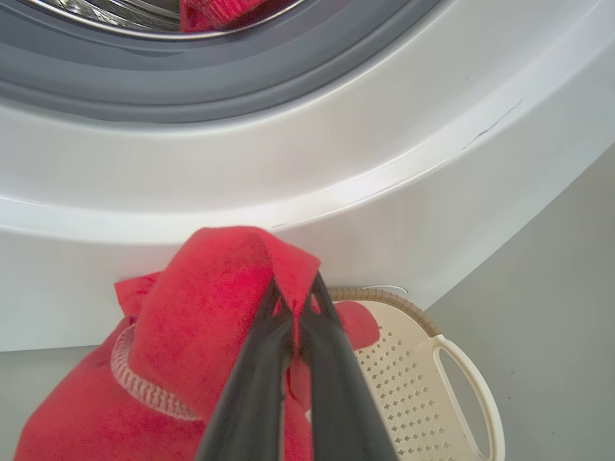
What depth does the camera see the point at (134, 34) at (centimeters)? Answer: Its depth is about 15.7 centimeters.
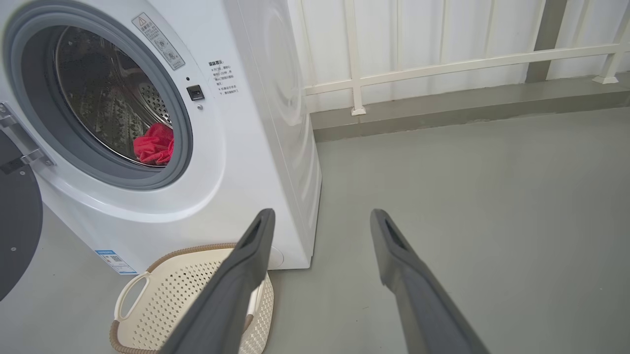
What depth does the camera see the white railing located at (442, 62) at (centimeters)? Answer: Its depth is about 115.3 centimeters.
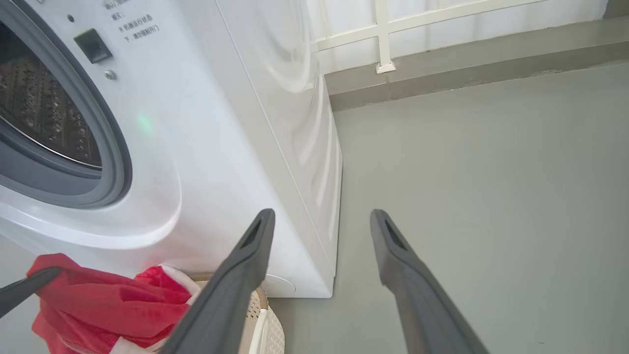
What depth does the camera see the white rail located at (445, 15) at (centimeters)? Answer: Its depth is about 89.1 centimeters.
